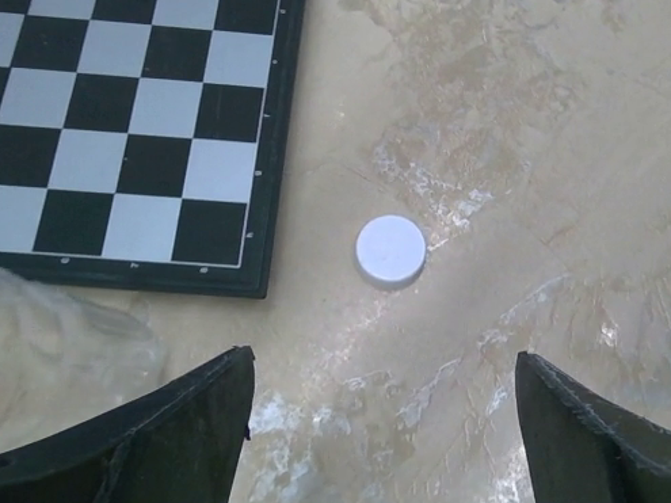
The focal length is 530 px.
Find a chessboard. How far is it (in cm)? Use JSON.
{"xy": [134, 69], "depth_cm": 29.8}
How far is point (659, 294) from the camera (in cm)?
30.3
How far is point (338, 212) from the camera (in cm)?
30.5
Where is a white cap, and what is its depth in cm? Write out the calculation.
Location: (391, 243)
Opposite edges: (391, 216), (391, 288)
Span in pixels = 288 − 216 = 72 px
Physical span ≈ 4.1 cm
Depth = focal length × physical span ÷ span in pixels = 530 × 4.1 ÷ 72 = 30.2 cm
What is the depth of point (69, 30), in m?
0.302
